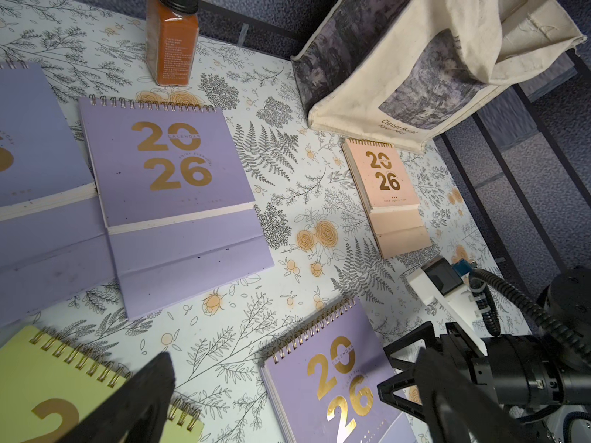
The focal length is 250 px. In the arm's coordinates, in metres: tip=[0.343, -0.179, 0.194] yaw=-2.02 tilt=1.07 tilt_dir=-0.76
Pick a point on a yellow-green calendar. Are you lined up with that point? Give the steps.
Yellow-green calendar: pixel (12, 383)
Spot straight below the gripper: (199, 366)
Error right in the image ≈ -0.123 m
Error up in the image ≈ -0.010 m
Image right, in the arm's axes = (cos(yaw), sin(yaw)) = (cos(-2.02), sin(-2.02)) = (-0.434, -0.901)
Image up, in the arm's axes = (-sin(yaw), cos(yaw)) = (0.901, -0.434)
Move = error right × image right + error up × image up = -0.123 × (-0.434, -0.901) + (-0.010) × (0.901, -0.434) = (0.044, 0.115) m
Target = tip + move = (0.343, -0.179) + (0.044, 0.115) = (0.387, -0.064) m
Distance to move = √(0.044² + 0.115²) = 0.123 m
Lined up (within 0.02 m)? 0.123 ≥ 0.02, so no
